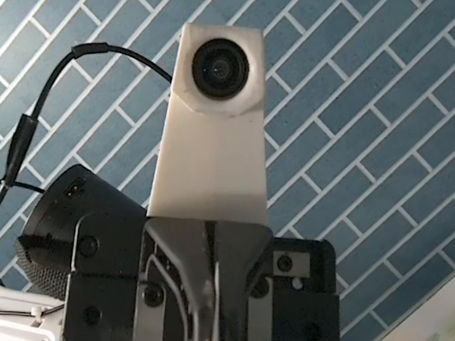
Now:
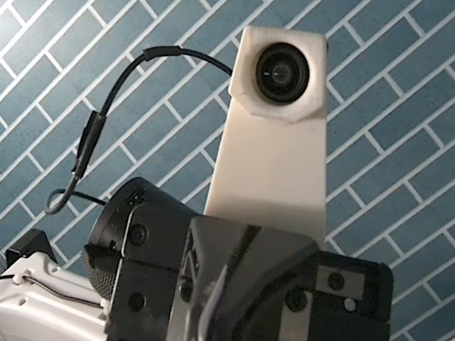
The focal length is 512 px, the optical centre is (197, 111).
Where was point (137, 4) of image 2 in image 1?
[79, 12]
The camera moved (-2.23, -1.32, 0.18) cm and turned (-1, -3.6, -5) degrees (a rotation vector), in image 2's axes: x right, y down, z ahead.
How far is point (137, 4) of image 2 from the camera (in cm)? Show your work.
In image 1: (79, 12)
Lens distortion: small, but non-square pixels can throw off triangulation
Estimated depth ≈ 71.1 cm
